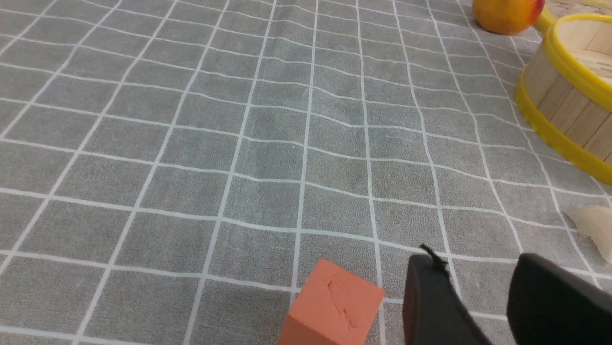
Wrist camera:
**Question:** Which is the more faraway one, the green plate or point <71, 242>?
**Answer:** can't see any green plate

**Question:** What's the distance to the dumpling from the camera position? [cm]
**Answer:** 32.0 centimeters

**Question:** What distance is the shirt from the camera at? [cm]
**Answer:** not found

